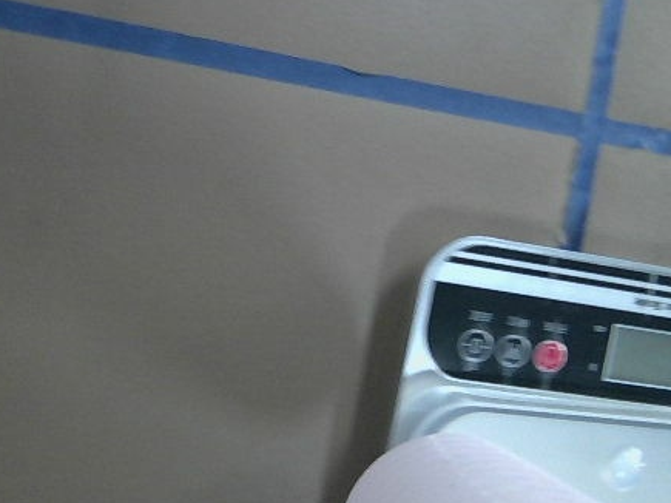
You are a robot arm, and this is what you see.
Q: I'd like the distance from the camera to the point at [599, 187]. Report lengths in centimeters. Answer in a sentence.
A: Relative to the camera, the point at [599, 187] sits at a depth of 29.0 cm.
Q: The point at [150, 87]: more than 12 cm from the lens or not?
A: yes
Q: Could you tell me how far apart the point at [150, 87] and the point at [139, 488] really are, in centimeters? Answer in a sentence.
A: A straight line from the point at [150, 87] to the point at [139, 488] would be 14.3 cm long.
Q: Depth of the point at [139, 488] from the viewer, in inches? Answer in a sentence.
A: Seen from the camera, the point at [139, 488] lies at a depth of 10.0 in.
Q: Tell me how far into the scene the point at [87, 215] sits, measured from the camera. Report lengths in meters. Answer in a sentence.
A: Looking through the camera, the point at [87, 215] is about 0.247 m away.
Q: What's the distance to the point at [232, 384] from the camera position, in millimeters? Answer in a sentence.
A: The distance from the camera to the point at [232, 384] is 259 mm.
